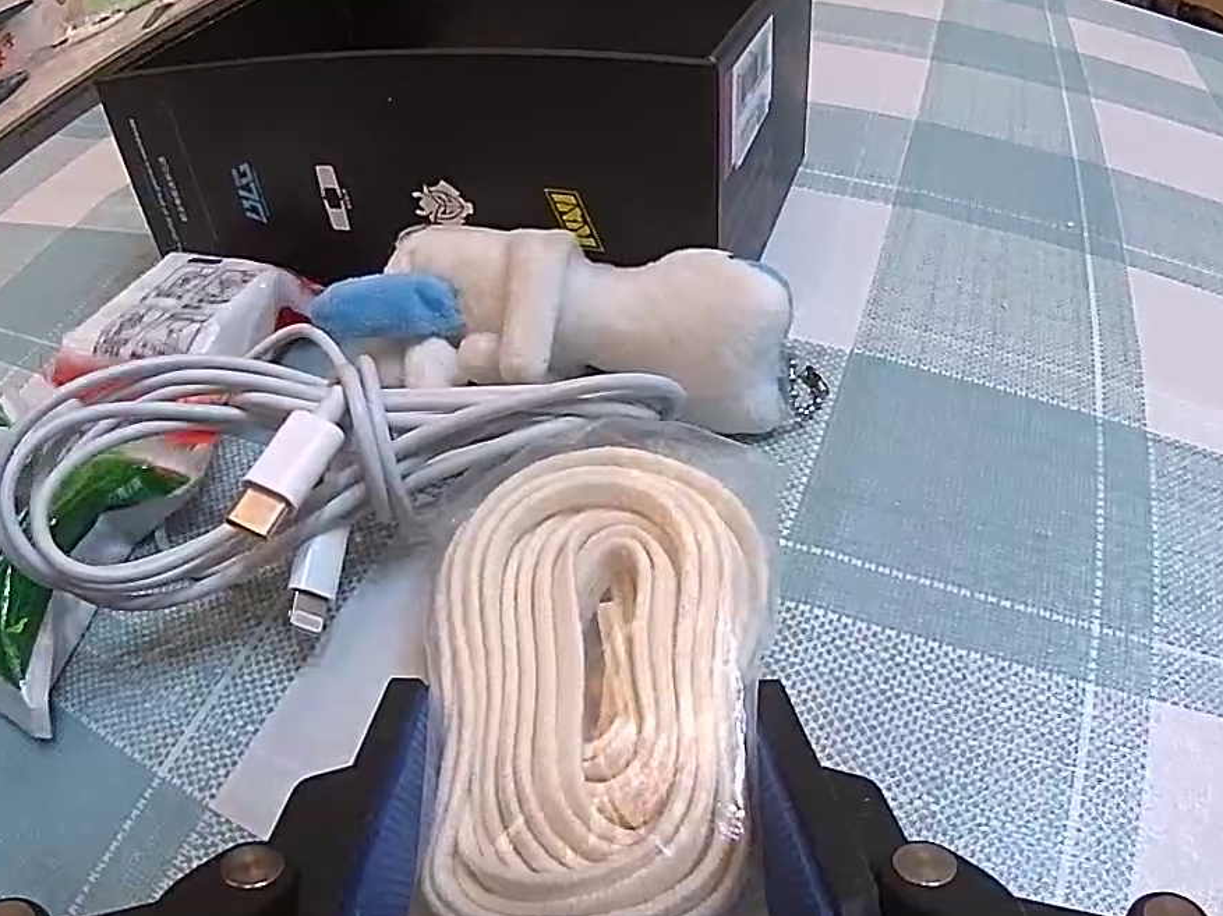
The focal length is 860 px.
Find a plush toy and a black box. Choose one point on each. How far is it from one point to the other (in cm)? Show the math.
Plush toy: at (702, 318), depth ≈ 16.2 cm
Black box: at (617, 91), depth ≈ 15.1 cm
Offset across the image ≈ 4.6 cm
Depth offset = 16.2 - 15.1 = 1.1 cm
Total distance = √(offset across the image² + depth offset²) = √(4.6² + 1.1²) = 4.7 cm
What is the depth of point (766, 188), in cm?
21.0
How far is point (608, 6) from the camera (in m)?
0.24
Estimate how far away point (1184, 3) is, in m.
0.92
